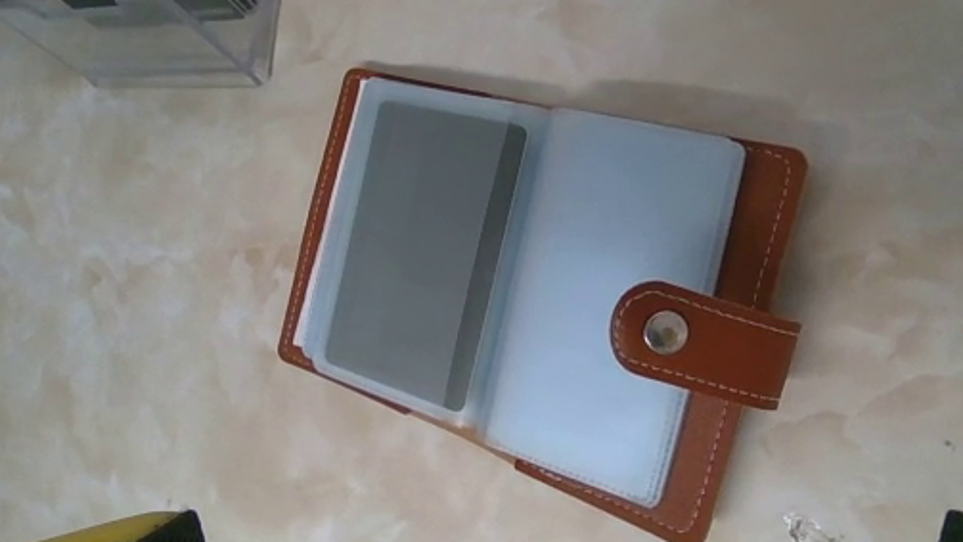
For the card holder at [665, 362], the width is 97 mm.
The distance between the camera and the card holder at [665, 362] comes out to 165 mm.
